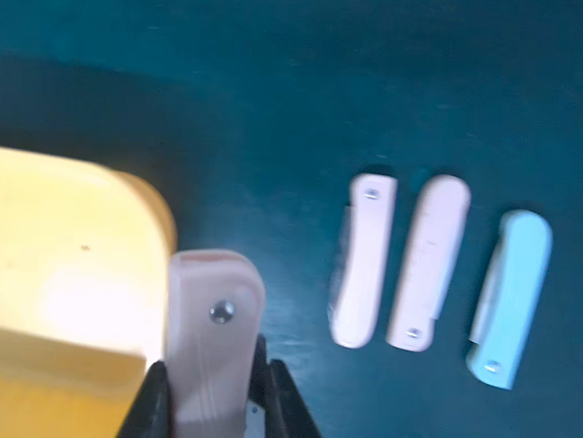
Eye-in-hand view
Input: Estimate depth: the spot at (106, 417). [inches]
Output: 8.8 in
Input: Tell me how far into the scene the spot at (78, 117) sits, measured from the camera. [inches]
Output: 8.5 in
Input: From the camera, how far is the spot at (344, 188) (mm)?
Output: 245 mm
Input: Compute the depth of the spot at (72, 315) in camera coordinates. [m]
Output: 0.233 m
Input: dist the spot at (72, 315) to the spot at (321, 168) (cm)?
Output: 18.8 cm
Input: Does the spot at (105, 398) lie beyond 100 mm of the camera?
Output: yes
